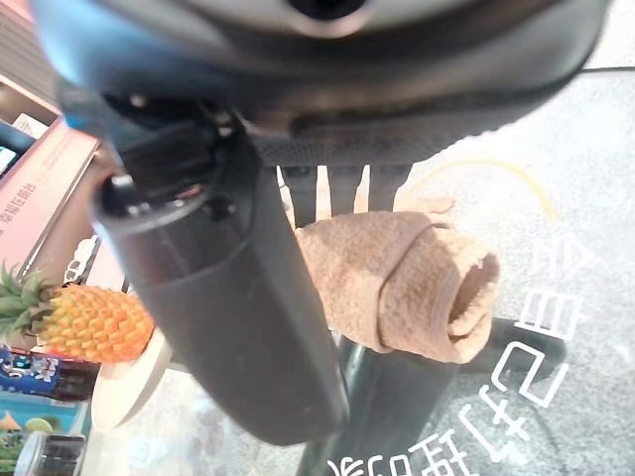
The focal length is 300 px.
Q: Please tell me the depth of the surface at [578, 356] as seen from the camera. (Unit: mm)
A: 132 millimetres
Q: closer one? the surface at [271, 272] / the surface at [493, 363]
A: The surface at [271, 272]
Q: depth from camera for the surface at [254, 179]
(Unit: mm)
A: 62 millimetres
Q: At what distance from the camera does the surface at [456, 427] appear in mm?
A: 151 millimetres
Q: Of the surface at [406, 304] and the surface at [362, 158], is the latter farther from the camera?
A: No
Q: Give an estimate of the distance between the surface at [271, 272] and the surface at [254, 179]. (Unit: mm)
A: 20 millimetres
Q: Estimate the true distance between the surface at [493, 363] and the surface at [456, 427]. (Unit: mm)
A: 37 millimetres
